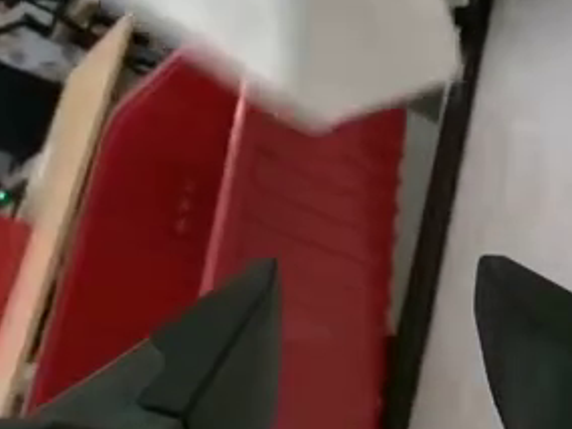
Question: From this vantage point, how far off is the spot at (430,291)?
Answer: 635 millimeters

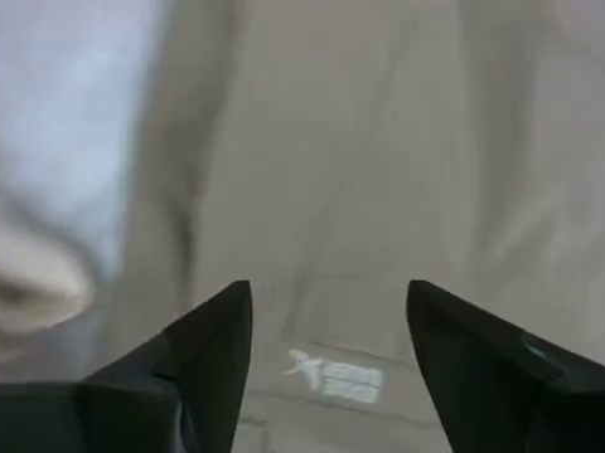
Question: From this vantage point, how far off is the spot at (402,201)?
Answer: 217 millimeters

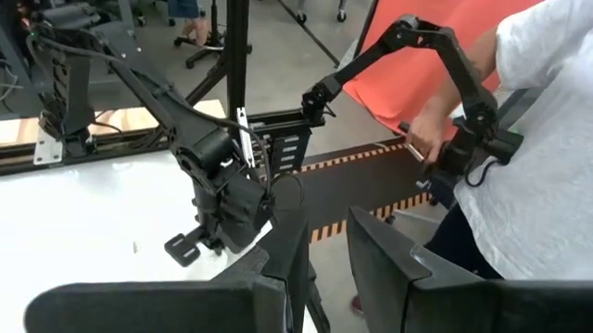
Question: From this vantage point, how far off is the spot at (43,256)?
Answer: 550 millimeters

